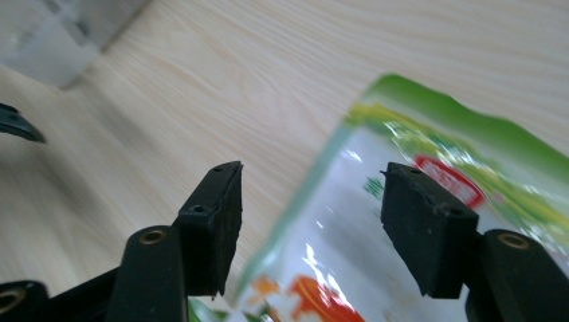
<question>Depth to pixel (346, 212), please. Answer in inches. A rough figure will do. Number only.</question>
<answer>6</answer>
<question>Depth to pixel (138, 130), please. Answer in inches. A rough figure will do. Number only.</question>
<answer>10</answer>
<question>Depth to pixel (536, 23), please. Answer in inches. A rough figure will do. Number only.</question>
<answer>8</answer>
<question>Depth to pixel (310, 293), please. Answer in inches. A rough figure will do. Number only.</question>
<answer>5</answer>
